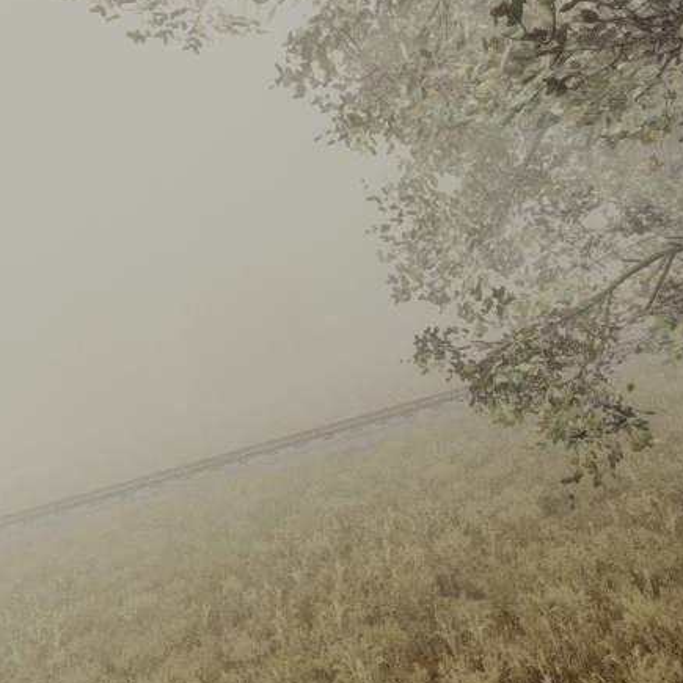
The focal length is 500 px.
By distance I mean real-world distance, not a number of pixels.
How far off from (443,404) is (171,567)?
12.4m

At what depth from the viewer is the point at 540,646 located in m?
5.88

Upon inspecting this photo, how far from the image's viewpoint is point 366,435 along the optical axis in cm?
1879

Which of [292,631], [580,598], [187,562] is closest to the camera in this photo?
[580,598]

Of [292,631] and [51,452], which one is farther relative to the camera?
[51,452]

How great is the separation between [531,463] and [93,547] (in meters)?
11.1

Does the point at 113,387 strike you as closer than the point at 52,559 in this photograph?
No

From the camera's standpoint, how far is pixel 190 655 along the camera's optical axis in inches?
291

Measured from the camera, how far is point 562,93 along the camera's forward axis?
13.8 ft

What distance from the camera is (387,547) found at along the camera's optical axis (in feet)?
28.8

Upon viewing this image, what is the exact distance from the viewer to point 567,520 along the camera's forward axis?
9.17 metres

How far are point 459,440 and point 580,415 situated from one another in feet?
26.2

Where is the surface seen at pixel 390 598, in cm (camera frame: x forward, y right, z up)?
(752, 61, -354)

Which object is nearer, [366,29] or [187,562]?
[366,29]

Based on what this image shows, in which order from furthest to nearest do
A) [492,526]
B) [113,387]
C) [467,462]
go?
1. [113,387]
2. [467,462]
3. [492,526]

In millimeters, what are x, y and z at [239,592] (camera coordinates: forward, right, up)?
(8742, -1768, -4162)
